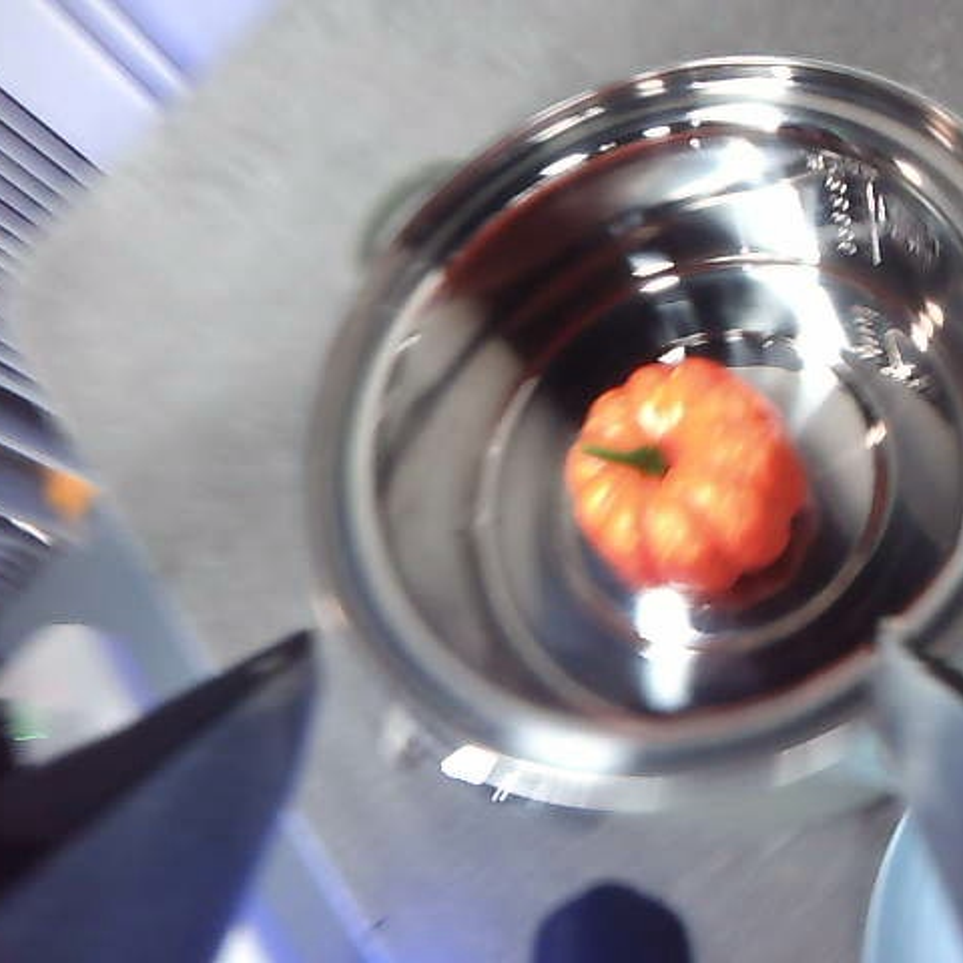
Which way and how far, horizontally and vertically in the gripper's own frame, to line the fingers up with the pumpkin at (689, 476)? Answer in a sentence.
You'd move 30mm right and 31mm down.
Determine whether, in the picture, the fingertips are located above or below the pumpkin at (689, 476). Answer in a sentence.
The fingertips appear below the pumpkin at (689, 476) in the picture.
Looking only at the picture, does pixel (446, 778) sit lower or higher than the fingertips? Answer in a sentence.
In the picture, pixel (446, 778) appears lower than the fingertips.
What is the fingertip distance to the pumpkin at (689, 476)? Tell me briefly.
160mm, roughly.
